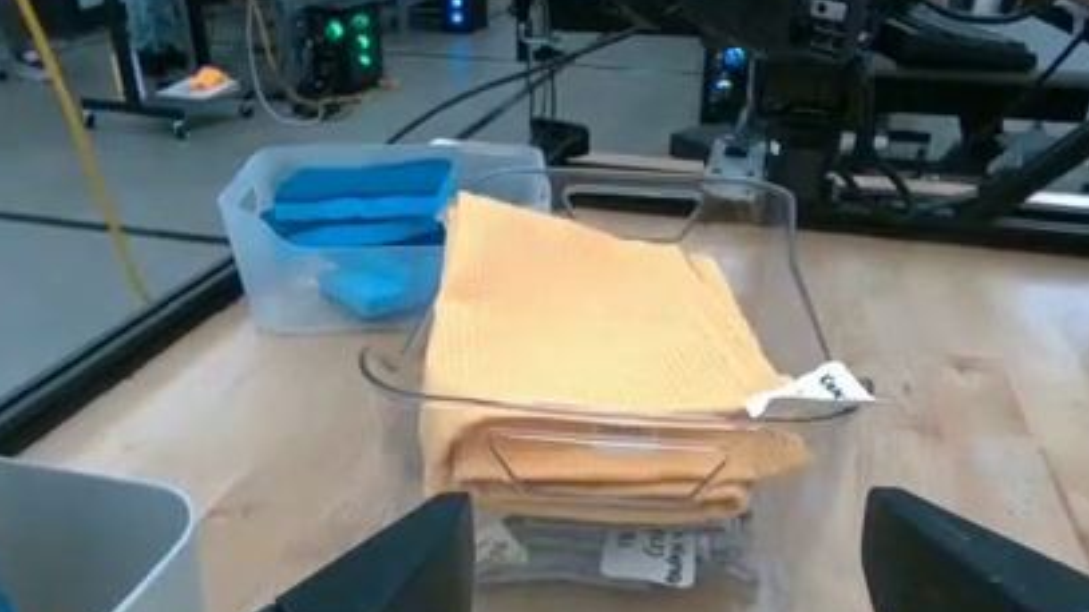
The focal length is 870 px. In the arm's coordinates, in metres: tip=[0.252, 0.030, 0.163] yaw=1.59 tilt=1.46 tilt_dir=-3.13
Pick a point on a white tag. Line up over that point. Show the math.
White tag: at (648, 554)
Going straight down, the gripper lands: below the picture
Gap right in the picture: about 0.015 m
Gap up in the picture: about 0.139 m
Picture right, in the arm's axes = (cos(yaw), sin(yaw)) = (cos(1.59), sin(1.59)) = (-0.019, 1.000)
Picture up, in the arm's axes = (-sin(yaw), cos(yaw)) = (-1.000, -0.019)
Move = gap right * picture right + gap up * picture up = 0.015 * (-0.019, 1.000) + 0.139 * (-1.000, -0.019) = (-0.139, 0.012) m
Target = tip + move = (0.252, 0.030) + (-0.139, 0.012) = (0.113, 0.042) m
Distance to move = sqrt((-0.139)^2 + 0.012^2) = 0.140 m
Lined up to begin with (within 0.02 m)? 0.140 >= 0.02, so no
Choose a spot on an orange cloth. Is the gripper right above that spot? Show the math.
Orange cloth: at (632, 362)
Going straight down, the gripper lands: below the picture
Gap right in the picture: about 0.010 m
Gap up in the picture: about 0.192 m
Picture right, in the arm's axes = (cos(yaw), sin(yaw)) = (cos(1.59), sin(1.59)) = (-0.019, 1.000)
Picture up, in the arm's axes = (-sin(yaw), cos(yaw)) = (-1.000, -0.019)
Move = gap right * picture right + gap up * picture up = 0.010 * (-0.019, 1.000) + 0.192 * (-1.000, -0.019) = (-0.192, 0.006) m
Target = tip + move = (0.252, 0.030) + (-0.192, 0.006) = (0.060, 0.036) m
Distance to move = sqrt((-0.192)^2 + 0.006^2) = 0.192 m
Lined up (within 0.02 m)? 0.192 >= 0.02, so no
